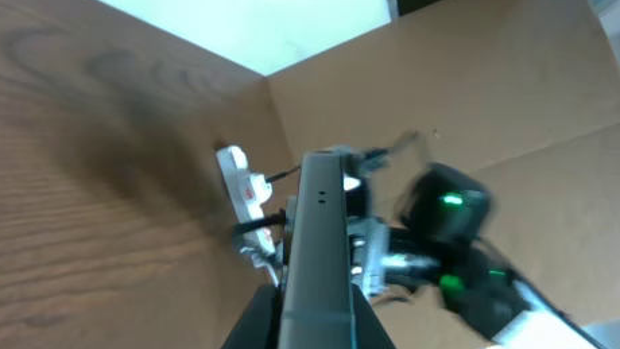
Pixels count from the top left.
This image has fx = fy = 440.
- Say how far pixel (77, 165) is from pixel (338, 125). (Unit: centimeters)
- ~73.3 centimetres
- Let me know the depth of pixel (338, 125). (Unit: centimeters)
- ~109.0 centimetres
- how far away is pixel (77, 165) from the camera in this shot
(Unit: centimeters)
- ~43.2 centimetres
